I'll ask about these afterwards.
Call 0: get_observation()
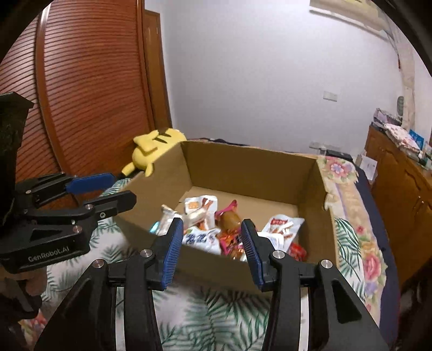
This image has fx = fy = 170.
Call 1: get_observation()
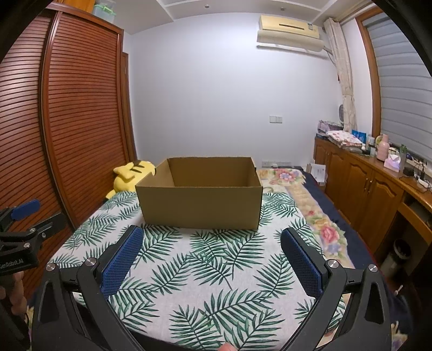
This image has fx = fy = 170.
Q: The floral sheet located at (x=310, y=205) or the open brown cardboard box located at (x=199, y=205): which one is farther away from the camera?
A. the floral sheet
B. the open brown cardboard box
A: A.
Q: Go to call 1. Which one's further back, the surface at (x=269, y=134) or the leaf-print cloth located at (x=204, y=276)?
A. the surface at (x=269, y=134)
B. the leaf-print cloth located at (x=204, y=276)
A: A.
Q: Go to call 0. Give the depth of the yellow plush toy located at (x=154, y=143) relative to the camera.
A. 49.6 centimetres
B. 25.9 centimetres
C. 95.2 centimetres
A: C.
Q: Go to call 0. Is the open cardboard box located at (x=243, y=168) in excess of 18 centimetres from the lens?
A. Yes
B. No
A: A.
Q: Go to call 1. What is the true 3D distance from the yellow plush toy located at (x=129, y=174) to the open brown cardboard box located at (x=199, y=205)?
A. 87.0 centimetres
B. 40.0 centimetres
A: A.
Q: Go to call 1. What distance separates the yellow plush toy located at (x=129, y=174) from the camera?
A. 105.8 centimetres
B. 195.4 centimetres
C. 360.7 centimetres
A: A.
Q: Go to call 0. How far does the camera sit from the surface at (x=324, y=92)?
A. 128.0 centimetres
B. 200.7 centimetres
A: A.
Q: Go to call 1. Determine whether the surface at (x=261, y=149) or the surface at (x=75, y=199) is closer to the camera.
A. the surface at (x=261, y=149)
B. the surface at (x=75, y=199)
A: B.
